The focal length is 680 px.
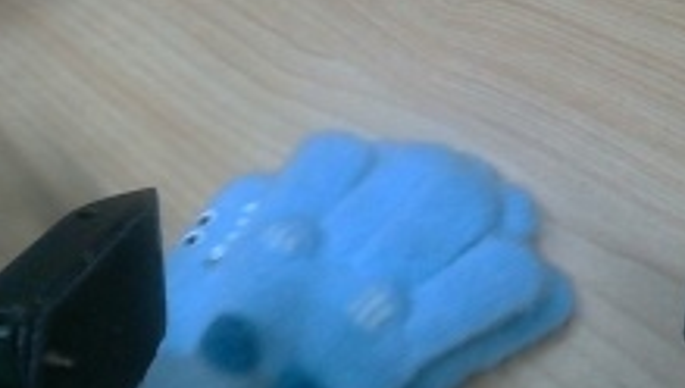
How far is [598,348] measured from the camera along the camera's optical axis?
157 mm

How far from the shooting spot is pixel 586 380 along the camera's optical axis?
154 millimetres

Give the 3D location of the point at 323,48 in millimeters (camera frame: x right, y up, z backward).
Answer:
(-6, 48, -227)

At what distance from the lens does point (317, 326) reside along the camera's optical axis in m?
0.151

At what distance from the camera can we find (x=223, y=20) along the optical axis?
245 mm

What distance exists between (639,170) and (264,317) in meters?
0.106

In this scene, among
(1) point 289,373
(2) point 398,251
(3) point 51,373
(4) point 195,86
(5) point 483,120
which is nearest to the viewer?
(3) point 51,373

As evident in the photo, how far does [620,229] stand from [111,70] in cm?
17.7

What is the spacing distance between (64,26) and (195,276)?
143mm

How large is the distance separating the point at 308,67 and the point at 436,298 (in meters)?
0.099

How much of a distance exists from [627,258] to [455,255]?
0.044 m

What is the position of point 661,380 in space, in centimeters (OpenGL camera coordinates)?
(7.2, -4.2, -15.1)

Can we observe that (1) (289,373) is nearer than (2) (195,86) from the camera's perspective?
Yes

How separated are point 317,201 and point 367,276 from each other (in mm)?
26

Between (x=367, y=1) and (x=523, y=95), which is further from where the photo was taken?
(x=367, y=1)

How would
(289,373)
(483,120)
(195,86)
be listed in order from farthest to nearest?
(195,86) → (483,120) → (289,373)

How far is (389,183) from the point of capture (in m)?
0.178

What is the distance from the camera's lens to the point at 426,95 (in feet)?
0.681

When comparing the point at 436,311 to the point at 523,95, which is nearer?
the point at 436,311

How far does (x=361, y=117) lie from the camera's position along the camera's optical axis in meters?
0.208

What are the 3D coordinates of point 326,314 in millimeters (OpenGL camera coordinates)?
(-3, -27, -154)

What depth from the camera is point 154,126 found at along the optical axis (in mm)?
224

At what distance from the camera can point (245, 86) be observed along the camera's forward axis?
0.225 metres
